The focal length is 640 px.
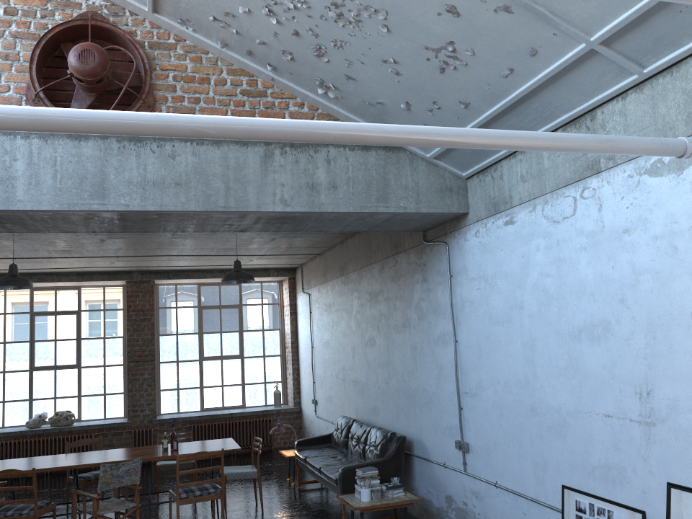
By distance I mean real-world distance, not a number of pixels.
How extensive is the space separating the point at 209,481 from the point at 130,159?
162 inches

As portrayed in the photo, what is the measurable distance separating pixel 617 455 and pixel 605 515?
1.54 ft

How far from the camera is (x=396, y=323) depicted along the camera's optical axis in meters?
8.48

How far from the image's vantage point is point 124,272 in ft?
43.7

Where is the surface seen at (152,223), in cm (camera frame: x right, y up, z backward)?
(-185, 35, -613)

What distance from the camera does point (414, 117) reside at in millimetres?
5767

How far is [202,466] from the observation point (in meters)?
12.1

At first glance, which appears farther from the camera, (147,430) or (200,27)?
(147,430)

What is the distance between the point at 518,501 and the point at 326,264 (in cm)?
675

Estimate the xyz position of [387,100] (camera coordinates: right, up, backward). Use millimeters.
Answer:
(368, 1412, -5674)

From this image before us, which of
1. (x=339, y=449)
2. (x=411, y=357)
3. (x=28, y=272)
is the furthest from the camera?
(x=28, y=272)

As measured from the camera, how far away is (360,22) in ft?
15.6

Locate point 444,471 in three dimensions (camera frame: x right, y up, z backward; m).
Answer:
(1.10, -2.37, -7.14)

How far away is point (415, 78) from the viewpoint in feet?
17.0

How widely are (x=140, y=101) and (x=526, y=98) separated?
334 centimetres

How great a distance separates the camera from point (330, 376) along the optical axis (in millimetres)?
11662

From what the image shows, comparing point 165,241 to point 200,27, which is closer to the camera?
point 200,27

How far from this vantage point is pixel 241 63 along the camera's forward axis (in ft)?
19.7

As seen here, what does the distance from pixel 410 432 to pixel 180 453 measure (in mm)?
2943

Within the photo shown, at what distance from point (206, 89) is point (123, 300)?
29.9 feet

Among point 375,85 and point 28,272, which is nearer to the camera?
point 375,85

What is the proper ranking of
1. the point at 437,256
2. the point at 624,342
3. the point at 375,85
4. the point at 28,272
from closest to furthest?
1. the point at 624,342
2. the point at 375,85
3. the point at 437,256
4. the point at 28,272

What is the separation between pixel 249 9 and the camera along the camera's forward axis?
5149 mm
